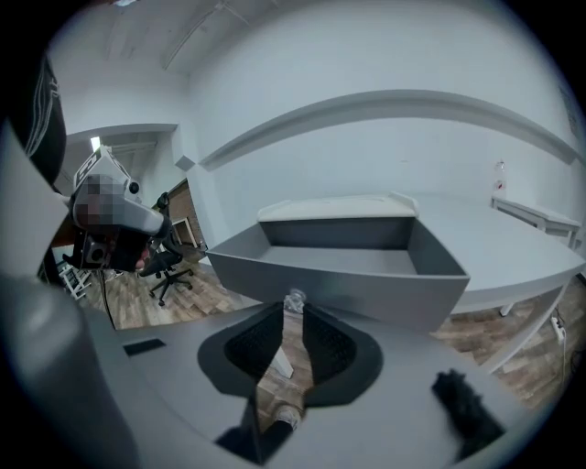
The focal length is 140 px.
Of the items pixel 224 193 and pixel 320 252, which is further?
pixel 224 193

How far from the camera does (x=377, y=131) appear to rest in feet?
2.540

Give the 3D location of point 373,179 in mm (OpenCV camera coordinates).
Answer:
(595, -413, 918)

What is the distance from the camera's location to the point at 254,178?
139.4 cm

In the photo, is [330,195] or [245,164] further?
[245,164]

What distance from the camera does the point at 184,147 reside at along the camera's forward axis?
52.78 inches

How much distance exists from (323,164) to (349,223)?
3.419 feet

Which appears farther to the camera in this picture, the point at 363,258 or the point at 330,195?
the point at 330,195

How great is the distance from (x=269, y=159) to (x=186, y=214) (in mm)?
2389

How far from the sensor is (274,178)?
4.232 ft

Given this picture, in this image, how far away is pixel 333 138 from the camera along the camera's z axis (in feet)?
3.052

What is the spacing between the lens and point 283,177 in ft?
4.081

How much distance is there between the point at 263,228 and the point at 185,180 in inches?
107.35

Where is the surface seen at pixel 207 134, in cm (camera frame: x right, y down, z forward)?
(-103.4, -119.1, 127.6)

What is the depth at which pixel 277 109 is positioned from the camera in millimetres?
882

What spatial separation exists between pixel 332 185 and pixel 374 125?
1.840ft

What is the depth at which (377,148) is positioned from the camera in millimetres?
824

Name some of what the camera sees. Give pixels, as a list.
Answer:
- drawer (348, 293)
